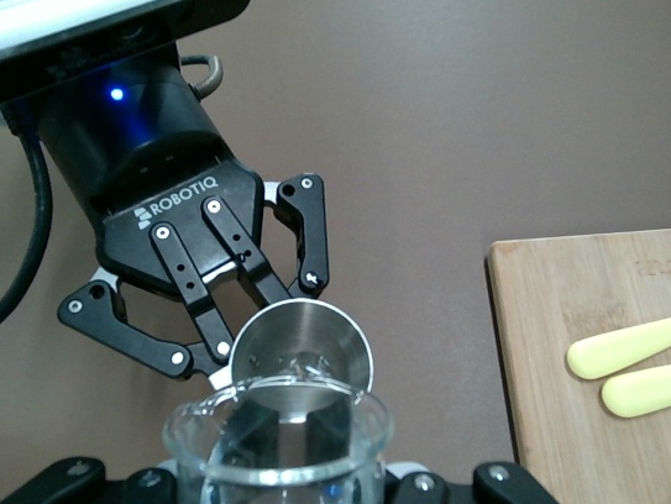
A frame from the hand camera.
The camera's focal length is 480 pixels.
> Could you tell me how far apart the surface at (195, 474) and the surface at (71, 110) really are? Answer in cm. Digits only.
14
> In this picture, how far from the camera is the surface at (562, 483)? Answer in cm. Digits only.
25
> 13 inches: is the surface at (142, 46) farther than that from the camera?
no
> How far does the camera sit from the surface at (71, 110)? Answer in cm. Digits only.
18
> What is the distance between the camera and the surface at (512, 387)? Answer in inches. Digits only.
11
